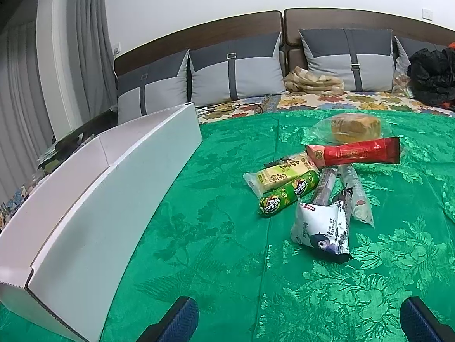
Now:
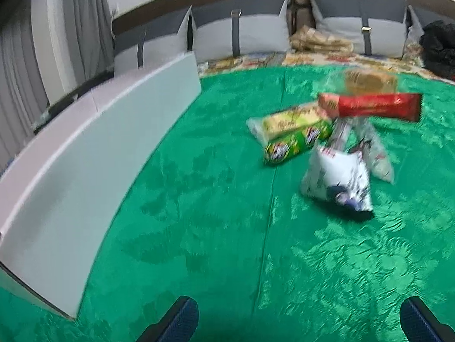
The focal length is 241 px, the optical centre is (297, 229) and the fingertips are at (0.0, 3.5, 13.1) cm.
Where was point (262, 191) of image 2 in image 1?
[258, 240]
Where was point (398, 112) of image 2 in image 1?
[378, 157]
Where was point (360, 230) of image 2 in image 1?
[342, 270]
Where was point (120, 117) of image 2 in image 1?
[131, 171]
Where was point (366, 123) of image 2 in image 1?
[350, 170]
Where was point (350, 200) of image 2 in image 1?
[330, 246]
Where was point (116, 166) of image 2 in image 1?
[130, 216]
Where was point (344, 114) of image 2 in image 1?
[330, 163]
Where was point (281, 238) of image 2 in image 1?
[274, 280]
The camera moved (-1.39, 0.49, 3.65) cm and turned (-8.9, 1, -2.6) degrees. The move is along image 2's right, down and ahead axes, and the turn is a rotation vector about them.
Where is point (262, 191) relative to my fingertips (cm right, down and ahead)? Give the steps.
In image 1: (258, 240)
Lens distortion: small
With the camera's turn undone = (258, 240) rotated by (8.9, -1, 2.6) degrees = (254, 201)
Shift in y = 201 - 191 = 10 px
Pixels from centre = 201 - 229 = -28 px
Depth = (focal length * move down - pixels from centre * move ahead) / shift = (241 * 0.49 - (-28) * 3.65) / 10 = (118.09 - (-102.2)) / 10 = 220.29 / 10 = 22.0 cm
Right of the camera = (x - centre x) * depth / focal length = (262 - 297) * 22.0 / 241 = -3.2 cm
Down from the camera = (y - centre y) * depth / focal length = (191 - 229) * 22.0 / 241 = -3.5 cm
Offset = (right, down, depth) - fingertips = (-3.2, -3.5, 22.0) - (0.0, 3.5, 13.1) = (-3.2, -7.0, 8.9) cm
Is that point where the fingertips would close? no
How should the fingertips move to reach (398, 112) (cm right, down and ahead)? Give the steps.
In image 1: (378, 157)
Lens distortion: too large to triangulate
Estimated depth ~ 25.7 cm
Right of the camera ~ 12.7 cm
Down from the camera ~ -14.7 cm
Offset = (right, down, depth) - fingertips = (12.7, -14.7, 25.7) - (0.0, 3.5, 13.1) = (12.7, -18.2, 12.6) cm
Is that point where the fingertips would close? no
